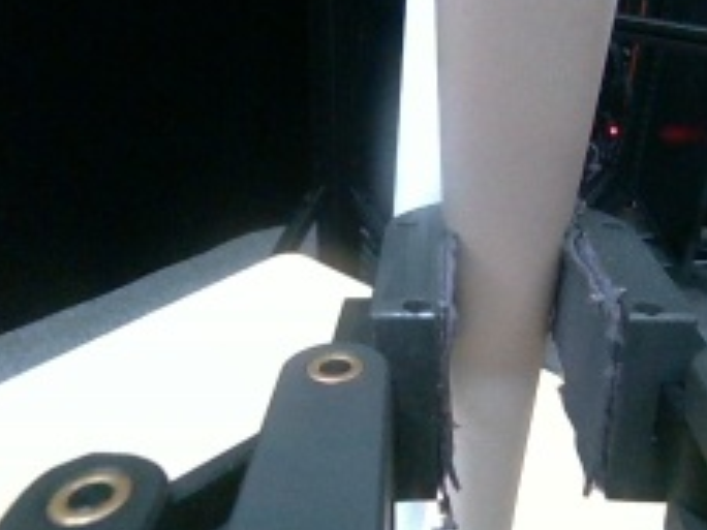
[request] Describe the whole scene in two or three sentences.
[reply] A black gripper with brass-coloured rings at its joints reaches in from the bottom, with a pale, smooth, slightly tapering object upright between its jaws. Below is a brightly lit white surface with a grey area beyond its edge. The background is mostly black, with a small red light at the upper right.
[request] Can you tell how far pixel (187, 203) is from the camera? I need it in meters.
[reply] about 1.61 m
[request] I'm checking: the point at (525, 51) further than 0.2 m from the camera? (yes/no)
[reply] no
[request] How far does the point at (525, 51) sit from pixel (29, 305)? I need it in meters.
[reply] about 1.55 m
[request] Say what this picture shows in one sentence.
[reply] A dark robotic gripper has its two jaws on either side of a smooth, pale beige, rod-like object above a bright white surface.
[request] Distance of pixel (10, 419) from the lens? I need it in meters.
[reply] about 0.52 m
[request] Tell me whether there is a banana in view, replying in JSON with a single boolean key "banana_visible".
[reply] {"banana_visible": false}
